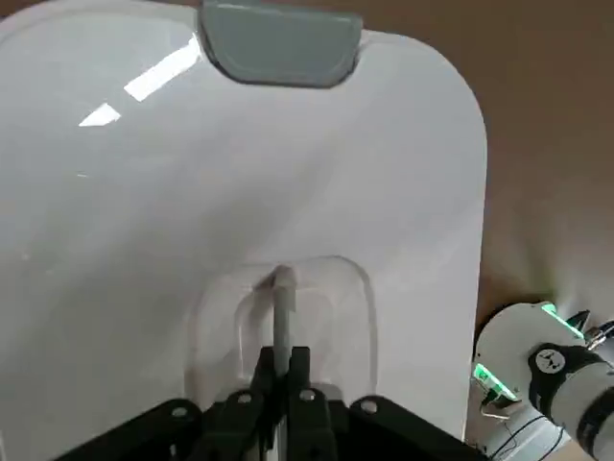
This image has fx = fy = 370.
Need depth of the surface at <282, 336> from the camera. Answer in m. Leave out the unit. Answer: 0.148
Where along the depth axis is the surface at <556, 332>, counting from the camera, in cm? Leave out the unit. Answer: 59.7
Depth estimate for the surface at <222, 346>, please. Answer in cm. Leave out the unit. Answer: 16.7
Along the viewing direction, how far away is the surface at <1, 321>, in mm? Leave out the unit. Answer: 126
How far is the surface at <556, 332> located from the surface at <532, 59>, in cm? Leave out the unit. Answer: 43.7
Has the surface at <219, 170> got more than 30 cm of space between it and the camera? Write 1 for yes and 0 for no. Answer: 0
